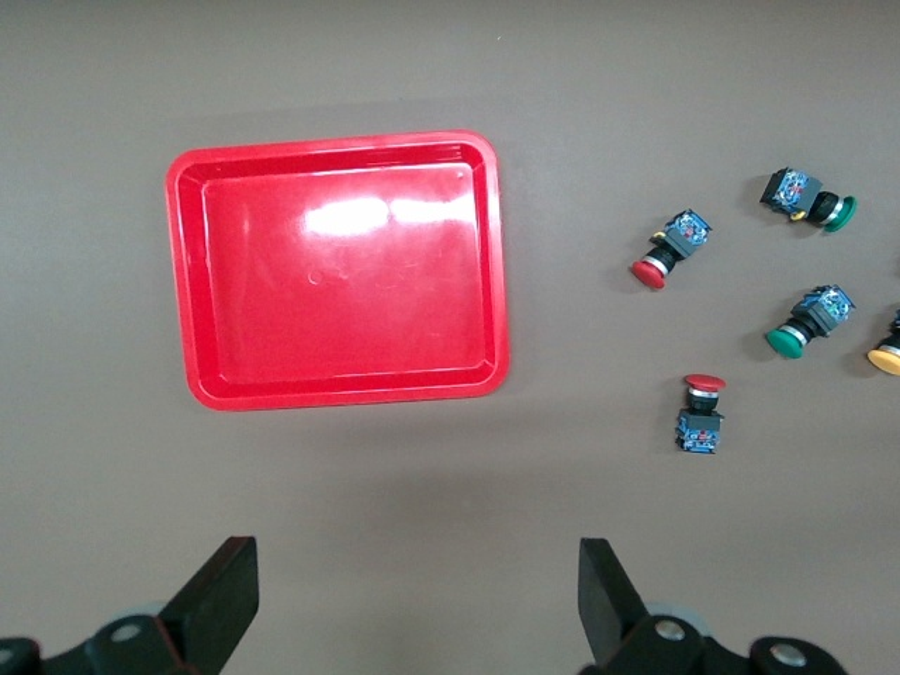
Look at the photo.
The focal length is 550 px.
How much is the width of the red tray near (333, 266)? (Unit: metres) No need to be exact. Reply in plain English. Roughly 0.33 m.
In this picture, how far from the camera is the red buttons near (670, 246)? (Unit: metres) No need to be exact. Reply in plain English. That's 0.54 m.
